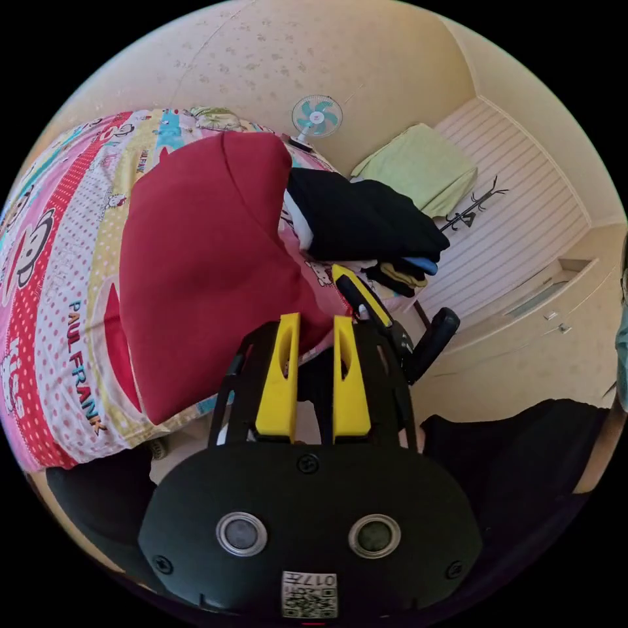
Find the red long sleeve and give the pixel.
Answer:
(196, 261)

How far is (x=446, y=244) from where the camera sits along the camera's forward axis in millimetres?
487

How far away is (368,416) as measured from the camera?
65mm

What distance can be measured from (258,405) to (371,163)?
263.3 centimetres

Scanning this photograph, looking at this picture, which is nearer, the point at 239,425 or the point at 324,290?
the point at 239,425

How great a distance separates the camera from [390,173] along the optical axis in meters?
1.632

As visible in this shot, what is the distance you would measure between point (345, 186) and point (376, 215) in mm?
132

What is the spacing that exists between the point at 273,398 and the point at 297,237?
484 millimetres

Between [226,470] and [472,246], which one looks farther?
[472,246]

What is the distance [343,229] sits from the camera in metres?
0.406

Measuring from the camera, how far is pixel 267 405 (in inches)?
2.69

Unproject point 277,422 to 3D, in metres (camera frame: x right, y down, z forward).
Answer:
(-0.015, 0.039, 0.063)

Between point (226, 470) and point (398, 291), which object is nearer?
point (226, 470)

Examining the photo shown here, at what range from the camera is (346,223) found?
0.408 meters

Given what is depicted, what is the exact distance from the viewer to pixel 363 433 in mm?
60

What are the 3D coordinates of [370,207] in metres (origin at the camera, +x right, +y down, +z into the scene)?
(0.155, -0.326, 0.462)

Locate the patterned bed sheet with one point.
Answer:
(59, 294)

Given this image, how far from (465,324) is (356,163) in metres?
2.499

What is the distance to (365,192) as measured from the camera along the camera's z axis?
507 millimetres
